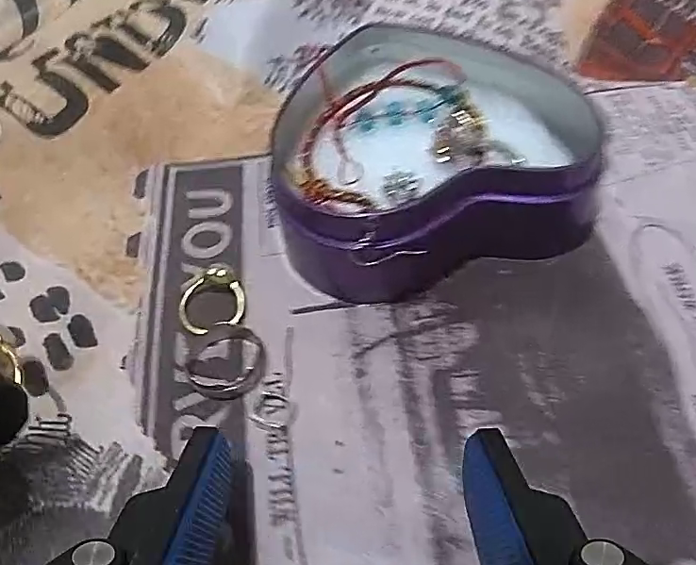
Input: what's the gap in depth from the spot at (x=24, y=427) to the spot at (x=67, y=38)
Output: 11.8 cm.
Input: distance from camera to the spot at (x=150, y=70)?
Output: 21.1 cm.
Input: At what distance from the camera does the spot at (x=165, y=90) appear?
Output: 20.9 cm.
Input: Say whether the spot at (x=38, y=469) is located less than 6.4 cm from the camera that shot this. (yes/no)
Output: No.
Input: dist the spot at (x=644, y=497) to the spot at (x=8, y=132)?
Output: 22.0 cm.
Input: How much extra depth does the spot at (x=8, y=132) have over the spot at (x=644, y=497)?
Output: 5.9 cm.
